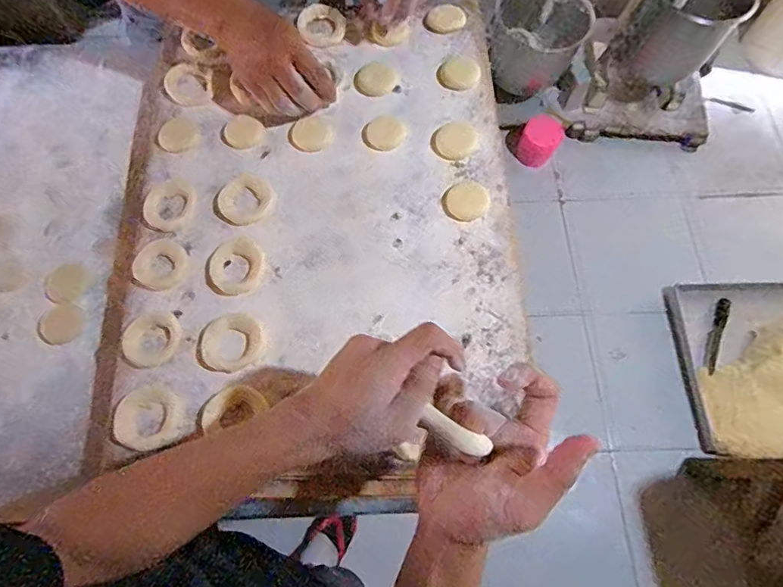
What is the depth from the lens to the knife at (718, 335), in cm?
144.7
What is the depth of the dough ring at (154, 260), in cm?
52.7
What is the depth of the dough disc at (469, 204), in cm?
54.8
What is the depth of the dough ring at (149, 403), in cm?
47.4
